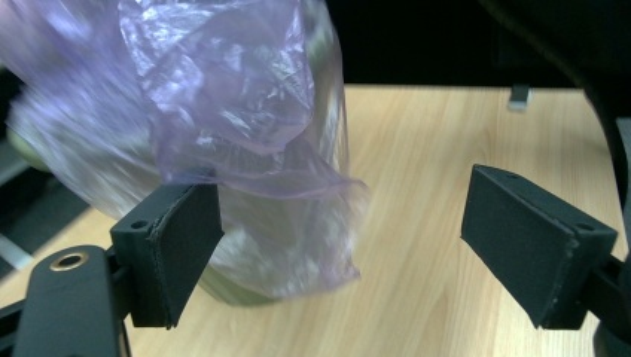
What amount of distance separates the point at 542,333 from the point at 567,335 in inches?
0.59

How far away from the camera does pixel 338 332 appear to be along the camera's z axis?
0.259m

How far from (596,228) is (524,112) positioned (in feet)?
1.359

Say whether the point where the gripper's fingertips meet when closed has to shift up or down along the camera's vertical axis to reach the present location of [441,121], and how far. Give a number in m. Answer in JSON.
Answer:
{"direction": "up", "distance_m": 0.085}

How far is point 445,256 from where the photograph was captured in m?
0.286

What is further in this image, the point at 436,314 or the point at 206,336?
the point at 206,336

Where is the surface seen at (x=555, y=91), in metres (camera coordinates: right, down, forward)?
(0.320, -0.116, 0.426)

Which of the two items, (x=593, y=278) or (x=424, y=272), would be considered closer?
(x=593, y=278)

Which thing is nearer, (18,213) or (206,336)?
(206,336)

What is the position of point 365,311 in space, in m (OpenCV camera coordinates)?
(0.041, 0.110, 0.267)

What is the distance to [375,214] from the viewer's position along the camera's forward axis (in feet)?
1.113

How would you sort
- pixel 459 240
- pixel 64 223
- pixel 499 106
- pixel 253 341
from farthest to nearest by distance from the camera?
pixel 64 223
pixel 499 106
pixel 459 240
pixel 253 341

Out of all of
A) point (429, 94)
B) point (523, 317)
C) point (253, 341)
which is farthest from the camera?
point (429, 94)

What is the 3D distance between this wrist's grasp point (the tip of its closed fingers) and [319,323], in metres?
0.191

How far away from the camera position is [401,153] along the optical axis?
1.324 ft

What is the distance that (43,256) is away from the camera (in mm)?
411

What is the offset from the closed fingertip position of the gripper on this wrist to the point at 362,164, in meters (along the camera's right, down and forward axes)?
(0.050, -0.025, 0.294)

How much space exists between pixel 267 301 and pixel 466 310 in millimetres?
165

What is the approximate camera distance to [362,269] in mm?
296

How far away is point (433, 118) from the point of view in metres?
0.443

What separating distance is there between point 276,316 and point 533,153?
0.320m

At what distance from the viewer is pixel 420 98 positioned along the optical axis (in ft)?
1.597

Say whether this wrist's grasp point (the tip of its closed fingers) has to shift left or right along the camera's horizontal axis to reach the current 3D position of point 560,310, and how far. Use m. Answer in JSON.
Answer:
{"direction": "right", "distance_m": 0.044}

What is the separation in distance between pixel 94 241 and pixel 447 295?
418mm

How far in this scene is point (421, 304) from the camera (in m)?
0.261

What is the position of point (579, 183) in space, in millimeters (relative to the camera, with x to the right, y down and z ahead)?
(256, 5, 311)

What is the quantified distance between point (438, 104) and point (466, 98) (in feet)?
0.129
